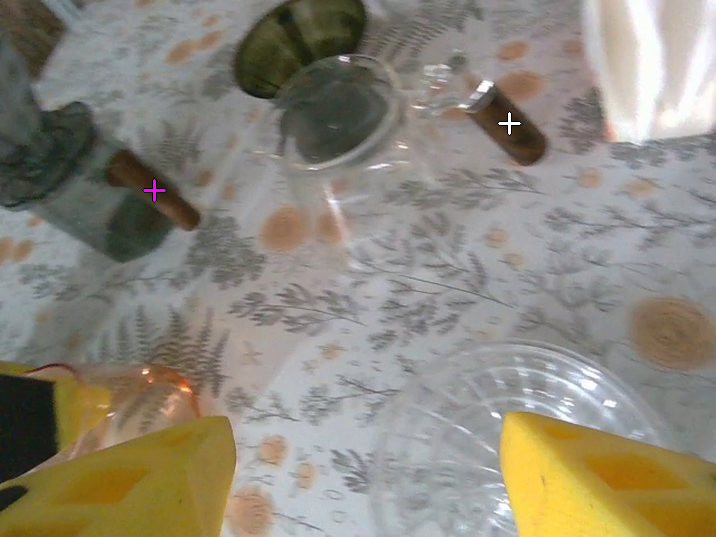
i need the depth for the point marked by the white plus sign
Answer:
Around 236 mm.
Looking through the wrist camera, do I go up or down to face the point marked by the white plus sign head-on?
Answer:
In the picture, up.
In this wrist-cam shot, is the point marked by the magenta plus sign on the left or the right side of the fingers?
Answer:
For the point marked by the magenta plus sign, it's left.
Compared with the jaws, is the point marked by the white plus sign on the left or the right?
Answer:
Right, as far as I can tell.
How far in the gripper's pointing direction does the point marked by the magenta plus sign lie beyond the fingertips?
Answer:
Approx. 247 mm.
